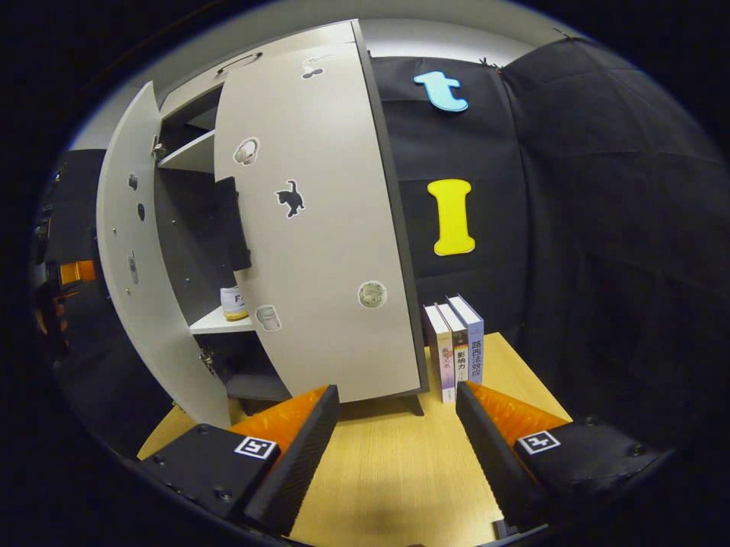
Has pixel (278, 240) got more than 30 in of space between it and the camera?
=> No.
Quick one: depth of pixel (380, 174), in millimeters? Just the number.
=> 327
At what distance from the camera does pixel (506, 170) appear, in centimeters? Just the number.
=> 75.6
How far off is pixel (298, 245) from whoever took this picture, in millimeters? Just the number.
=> 342
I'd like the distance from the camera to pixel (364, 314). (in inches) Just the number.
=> 14.9
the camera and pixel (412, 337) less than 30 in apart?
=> Yes.
